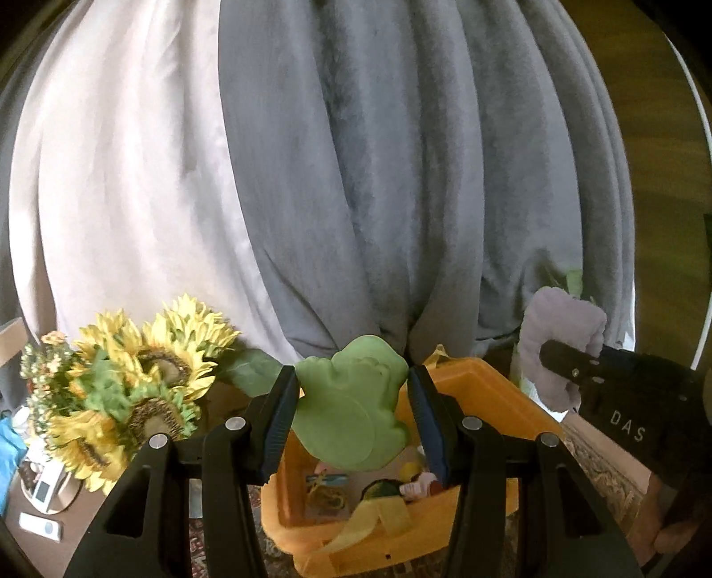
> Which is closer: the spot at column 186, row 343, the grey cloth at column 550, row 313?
grey cloth at column 550, row 313
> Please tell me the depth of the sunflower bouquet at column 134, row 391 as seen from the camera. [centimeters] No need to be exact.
15
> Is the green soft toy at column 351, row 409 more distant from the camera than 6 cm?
yes
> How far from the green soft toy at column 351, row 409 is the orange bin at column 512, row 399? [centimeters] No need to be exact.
27
